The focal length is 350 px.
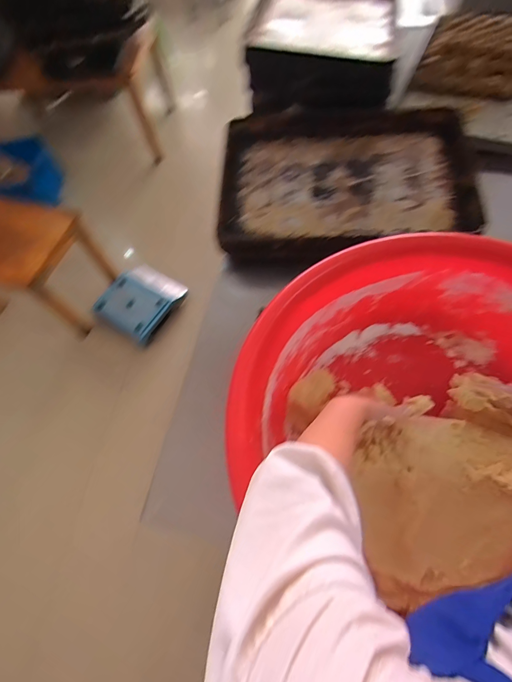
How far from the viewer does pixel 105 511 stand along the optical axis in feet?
7.310

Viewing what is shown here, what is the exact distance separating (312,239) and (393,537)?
1.960ft

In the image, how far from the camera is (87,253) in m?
1.651

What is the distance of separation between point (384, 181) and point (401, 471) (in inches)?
27.49

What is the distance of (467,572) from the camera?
47.2 centimetres

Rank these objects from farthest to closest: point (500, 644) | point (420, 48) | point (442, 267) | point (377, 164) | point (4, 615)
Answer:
point (4, 615) → point (420, 48) → point (377, 164) → point (442, 267) → point (500, 644)

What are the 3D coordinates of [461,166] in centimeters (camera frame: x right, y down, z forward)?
(55.1, -46.8, 93.6)

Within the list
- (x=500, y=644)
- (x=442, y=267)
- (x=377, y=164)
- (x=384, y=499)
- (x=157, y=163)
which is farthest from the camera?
(x=157, y=163)

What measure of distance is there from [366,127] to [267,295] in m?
0.586

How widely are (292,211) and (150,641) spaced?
8.258 feet

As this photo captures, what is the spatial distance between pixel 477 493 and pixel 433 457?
0.071 metres

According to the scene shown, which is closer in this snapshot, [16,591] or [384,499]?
[384,499]

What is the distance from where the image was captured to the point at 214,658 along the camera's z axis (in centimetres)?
18.9

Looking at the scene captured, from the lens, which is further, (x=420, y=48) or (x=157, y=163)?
(x=157, y=163)

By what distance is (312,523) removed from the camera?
9.66 inches

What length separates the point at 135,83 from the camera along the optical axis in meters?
2.061

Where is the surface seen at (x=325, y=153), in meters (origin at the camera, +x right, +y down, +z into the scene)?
(0.197, -0.529, 0.987)

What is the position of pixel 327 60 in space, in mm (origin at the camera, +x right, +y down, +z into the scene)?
(183, -715, 892)

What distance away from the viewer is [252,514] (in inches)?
10.74

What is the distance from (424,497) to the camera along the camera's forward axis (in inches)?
20.21

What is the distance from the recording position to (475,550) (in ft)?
1.578

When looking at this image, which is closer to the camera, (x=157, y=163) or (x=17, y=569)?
(x=17, y=569)

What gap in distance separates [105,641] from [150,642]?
0.820ft
